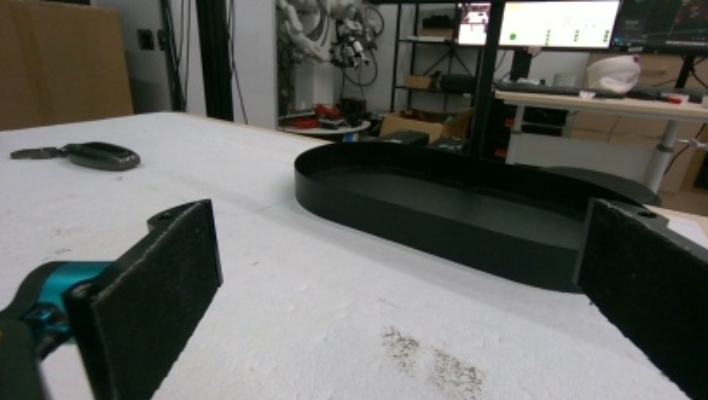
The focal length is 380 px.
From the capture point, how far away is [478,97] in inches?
13.41

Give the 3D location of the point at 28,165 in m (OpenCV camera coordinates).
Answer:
(-0.347, -0.037, 0.401)

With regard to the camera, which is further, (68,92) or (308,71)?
(308,71)

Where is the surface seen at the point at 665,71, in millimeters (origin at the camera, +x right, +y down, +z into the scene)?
(1654, -680, 1968)

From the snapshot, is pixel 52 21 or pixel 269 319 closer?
pixel 269 319

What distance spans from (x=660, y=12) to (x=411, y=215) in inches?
66.63

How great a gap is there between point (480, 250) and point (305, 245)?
118 millimetres

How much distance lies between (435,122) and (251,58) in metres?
1.39

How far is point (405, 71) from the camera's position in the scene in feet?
11.13

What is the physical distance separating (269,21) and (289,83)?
70.8 centimetres

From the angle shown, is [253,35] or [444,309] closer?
[444,309]

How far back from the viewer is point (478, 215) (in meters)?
0.33

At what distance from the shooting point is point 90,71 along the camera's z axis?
169.9cm

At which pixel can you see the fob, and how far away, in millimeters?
[101,156], 390 millimeters

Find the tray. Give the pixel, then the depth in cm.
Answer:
(457, 206), 34.1 cm

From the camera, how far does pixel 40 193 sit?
1.097 ft

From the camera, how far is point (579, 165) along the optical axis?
1.73 metres

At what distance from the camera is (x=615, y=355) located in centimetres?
17.9

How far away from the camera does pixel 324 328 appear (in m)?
0.19
